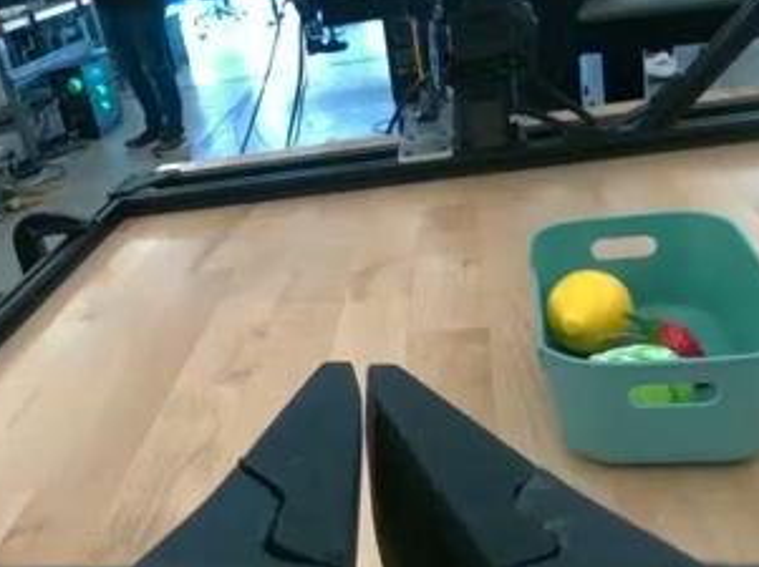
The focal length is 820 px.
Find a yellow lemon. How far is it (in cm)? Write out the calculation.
Location: (591, 298)
Edge pixels: (548, 312), (629, 312)
Apparent size = 629 - 548 = 81 px
Real size ~ 3.9 cm
Depth = focal length * real size / apparent size = 820 * 3.9 / 81 = 39.5 cm
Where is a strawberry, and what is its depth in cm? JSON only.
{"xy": [669, 333], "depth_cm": 39.5}
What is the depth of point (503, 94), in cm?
71.6
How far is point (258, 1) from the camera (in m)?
4.384
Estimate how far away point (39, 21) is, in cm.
412.8
